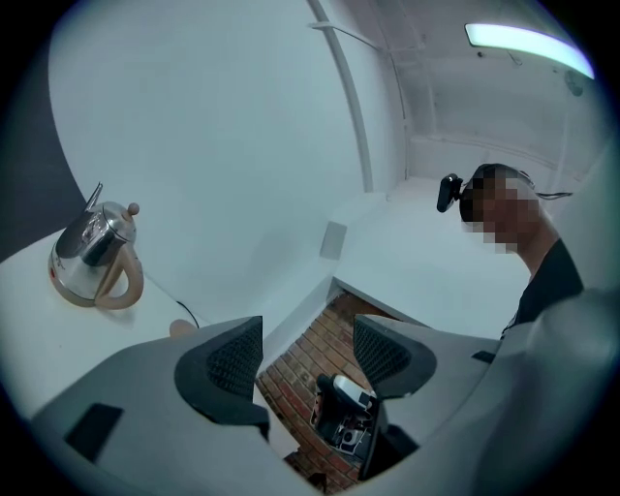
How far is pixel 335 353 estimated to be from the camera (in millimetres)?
625

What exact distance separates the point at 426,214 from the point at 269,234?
3.753 ft

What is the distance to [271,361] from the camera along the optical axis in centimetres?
65.8

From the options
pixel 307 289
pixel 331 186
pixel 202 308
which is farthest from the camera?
pixel 331 186

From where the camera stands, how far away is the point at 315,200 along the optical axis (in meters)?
0.776

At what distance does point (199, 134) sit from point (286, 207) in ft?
1.512

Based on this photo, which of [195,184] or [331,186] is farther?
[331,186]

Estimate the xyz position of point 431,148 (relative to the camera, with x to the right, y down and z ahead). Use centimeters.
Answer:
(132.0, -105.2, 111.6)

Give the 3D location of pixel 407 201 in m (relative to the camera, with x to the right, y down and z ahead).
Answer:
(0.890, -0.410, 1.143)

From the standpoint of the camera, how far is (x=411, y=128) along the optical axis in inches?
46.17

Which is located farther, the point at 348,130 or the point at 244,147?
the point at 348,130

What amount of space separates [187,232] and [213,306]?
1.132 ft

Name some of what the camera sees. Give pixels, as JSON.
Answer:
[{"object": "kettle", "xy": [95, 261]}]

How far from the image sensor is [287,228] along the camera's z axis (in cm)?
71.0

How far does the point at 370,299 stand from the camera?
0.683m

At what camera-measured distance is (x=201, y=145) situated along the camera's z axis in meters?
0.369

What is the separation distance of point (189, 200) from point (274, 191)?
340 mm

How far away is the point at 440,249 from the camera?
69.3 centimetres
